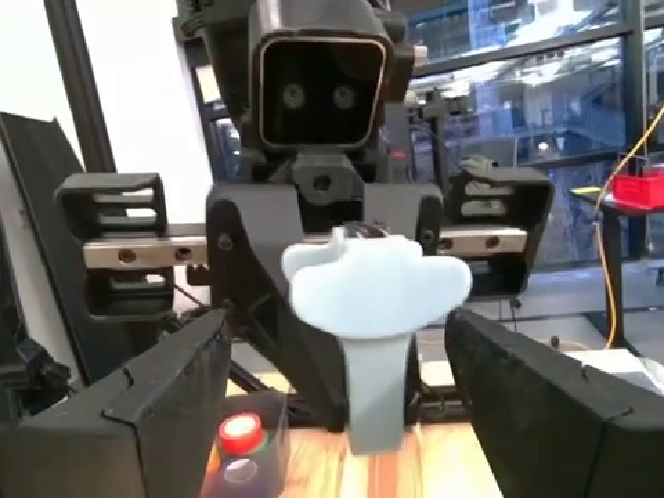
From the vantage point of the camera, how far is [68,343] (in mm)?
2780

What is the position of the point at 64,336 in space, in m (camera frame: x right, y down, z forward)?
(-1.740, 0.572, 2.773)

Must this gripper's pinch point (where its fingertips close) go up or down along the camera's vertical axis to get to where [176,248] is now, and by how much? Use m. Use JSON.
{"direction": "up", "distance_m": 0.019}

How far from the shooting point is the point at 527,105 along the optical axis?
355.1 cm

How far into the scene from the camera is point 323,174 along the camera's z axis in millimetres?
161

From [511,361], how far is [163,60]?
4.098 metres

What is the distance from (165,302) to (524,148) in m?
3.858

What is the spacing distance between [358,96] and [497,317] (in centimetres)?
317.7

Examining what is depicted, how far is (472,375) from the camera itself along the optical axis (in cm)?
9.4

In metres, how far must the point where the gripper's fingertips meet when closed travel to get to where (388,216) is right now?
0.054

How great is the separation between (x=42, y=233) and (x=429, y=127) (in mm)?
2397

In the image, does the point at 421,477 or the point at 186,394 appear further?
the point at 421,477

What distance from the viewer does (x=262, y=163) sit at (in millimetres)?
169

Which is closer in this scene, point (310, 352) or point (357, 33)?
point (310, 352)

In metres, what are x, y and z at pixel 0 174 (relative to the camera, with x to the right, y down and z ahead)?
(-1.972, -0.441, 2.508)

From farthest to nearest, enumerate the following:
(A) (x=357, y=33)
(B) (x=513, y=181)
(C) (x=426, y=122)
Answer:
(C) (x=426, y=122)
(B) (x=513, y=181)
(A) (x=357, y=33)

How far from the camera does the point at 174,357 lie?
76 millimetres

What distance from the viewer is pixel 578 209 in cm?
348.9

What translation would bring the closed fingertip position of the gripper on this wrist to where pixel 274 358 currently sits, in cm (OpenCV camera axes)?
(-2.1, 1.6, 3.0)

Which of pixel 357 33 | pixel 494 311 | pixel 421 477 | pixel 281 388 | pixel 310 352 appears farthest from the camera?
pixel 494 311

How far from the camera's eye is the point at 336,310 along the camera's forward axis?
89mm

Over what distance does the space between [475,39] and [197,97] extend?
7.613 ft

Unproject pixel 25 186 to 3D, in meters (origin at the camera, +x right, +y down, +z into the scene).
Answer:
(-1.839, -0.378, 2.542)

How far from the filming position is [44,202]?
2694 millimetres

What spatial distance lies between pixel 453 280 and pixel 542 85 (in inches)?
156.44

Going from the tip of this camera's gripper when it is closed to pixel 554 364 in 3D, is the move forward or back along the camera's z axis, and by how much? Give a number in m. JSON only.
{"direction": "back", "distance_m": 0.033}

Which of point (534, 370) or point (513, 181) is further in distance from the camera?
point (513, 181)
